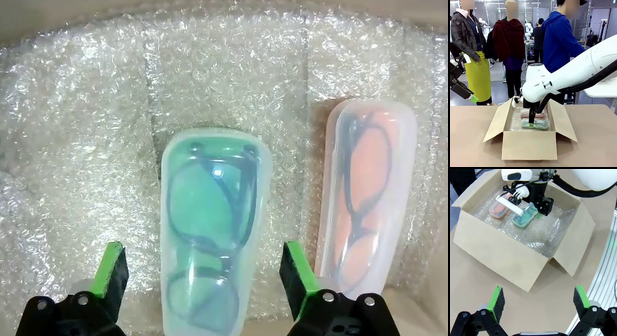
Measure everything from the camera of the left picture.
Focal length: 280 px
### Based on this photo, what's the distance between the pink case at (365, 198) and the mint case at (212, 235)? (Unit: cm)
Close to 9.8 cm.

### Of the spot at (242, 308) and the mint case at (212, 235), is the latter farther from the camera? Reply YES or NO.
NO

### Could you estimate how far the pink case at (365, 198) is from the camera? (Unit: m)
Close to 0.160 m.

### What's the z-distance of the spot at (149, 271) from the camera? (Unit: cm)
Estimated at 18.4 cm.

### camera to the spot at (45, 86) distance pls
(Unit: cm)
13.5 cm from the camera.

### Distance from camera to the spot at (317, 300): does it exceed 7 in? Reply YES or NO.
NO

